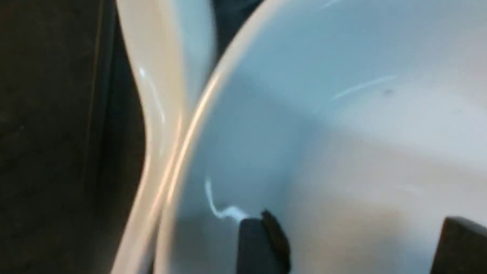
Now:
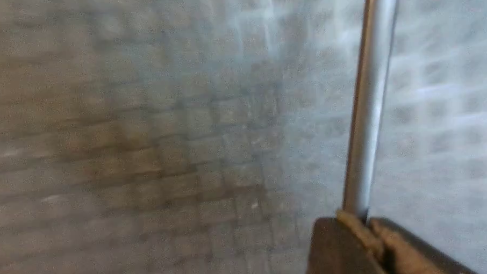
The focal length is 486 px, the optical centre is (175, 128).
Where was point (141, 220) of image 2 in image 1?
out of view
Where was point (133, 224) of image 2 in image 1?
out of view
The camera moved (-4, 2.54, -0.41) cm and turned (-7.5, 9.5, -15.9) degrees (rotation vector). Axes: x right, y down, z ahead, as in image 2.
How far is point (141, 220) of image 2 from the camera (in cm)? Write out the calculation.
In image 1: out of view, so can't triangulate
Depth: about 18.2 cm
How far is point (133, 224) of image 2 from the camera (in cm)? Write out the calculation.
In image 1: out of view, so can't triangulate
Depth: about 18.3 cm
